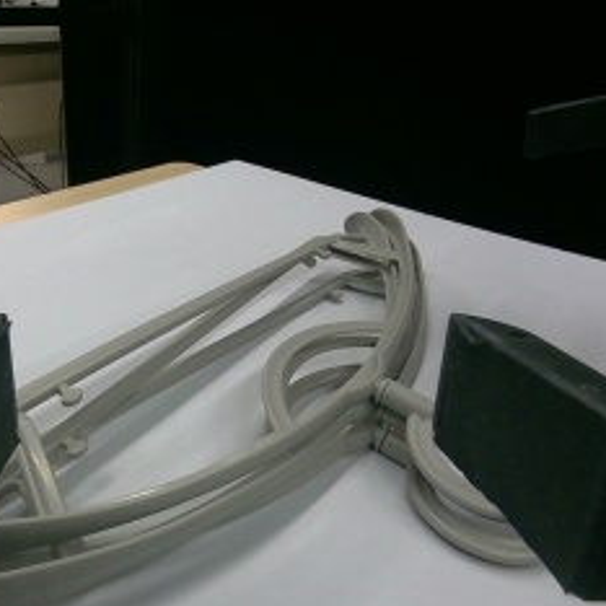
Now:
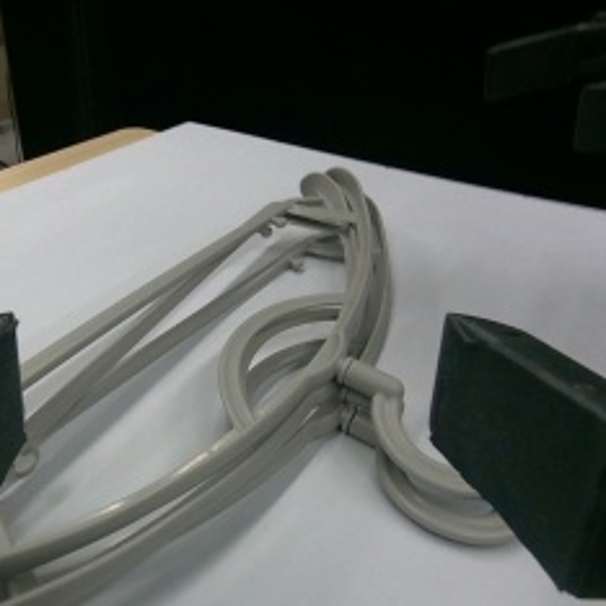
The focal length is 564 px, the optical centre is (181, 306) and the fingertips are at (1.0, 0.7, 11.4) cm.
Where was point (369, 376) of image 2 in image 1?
[405, 397]
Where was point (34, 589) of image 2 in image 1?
[82, 553]
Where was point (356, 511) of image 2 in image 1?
[385, 523]
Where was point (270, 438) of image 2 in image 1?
[308, 445]
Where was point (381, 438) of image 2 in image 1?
[415, 456]
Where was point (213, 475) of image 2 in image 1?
[254, 470]
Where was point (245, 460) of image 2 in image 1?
[284, 461]
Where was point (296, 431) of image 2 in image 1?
[331, 444]
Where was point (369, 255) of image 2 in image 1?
[409, 290]
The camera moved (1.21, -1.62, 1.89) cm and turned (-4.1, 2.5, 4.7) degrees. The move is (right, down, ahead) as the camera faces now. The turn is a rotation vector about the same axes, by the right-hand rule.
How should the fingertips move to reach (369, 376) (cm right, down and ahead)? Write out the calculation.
Same point in image 1: (405, 397)
Lens distortion: small
With the camera's turn undone = (405, 397) rotated by (4.1, -2.5, -4.7) degrees = (380, 338)
Parallax in y = 338 − 376 = -38 px
Pixels from centre = 338 − 306 = 32 px
Depth = (focal length × move down − pixels from centre × move ahead) ÷ parallax = (564 × (-1.62) − 32 × 1.89) ÷ (-38) = (-913.68 − 60.48) ÷ (-38) = -974.16 ÷ (-38) = 25.6 cm
Right of the camera = (x − centre x) × depth ÷ focal length = (369 − 181) × 25.6 ÷ 564 = 8.5 cm
Down from the camera = (y − centre y) × depth ÷ focal length = (376 − 306) × 25.6 ÷ 564 = 3.2 cm
Offset = (right, down, depth) − fingertips = (8.5, 3.2, 25.6) − (1.0, 0.7, 11.4) = (7.5, 2.5, 14.2) cm
Between the fingers? no
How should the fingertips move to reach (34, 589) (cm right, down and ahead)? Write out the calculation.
Same point in image 1: (82, 553)
Lens distortion: small
With the camera's turn undone = (82, 553) rotated by (4.1, -2.5, -4.7) degrees = (78, 516)
Parallax in y = 516 − 589 = -73 px
Pixels from centre = 516 − 306 = 210 px
Depth = (focal length × move down − pixels from centre × move ahead) ÷ parallax = (564 × (-1.62) − 210 × 1.89) ÷ (-73) = (-913.68 − 396.9) ÷ (-73) = -1310.58 ÷ (-73) = 18.0 cm
Right of the camera = (x − centre x) × depth ÷ focal length = (34 − 181) × 18.0 ÷ 564 = -4.7 cm
Down from the camera = (y − centre y) × depth ÷ focal length = (589 − 306) × 18.0 ÷ 564 = 9.0 cm
Offset = (right, down, depth) − fingertips = (-4.7, 9.0, 18.0) − (1.0, 0.7, 11.4) = (-5.7, 8.3, 6.6) cm
Between the fingers? no
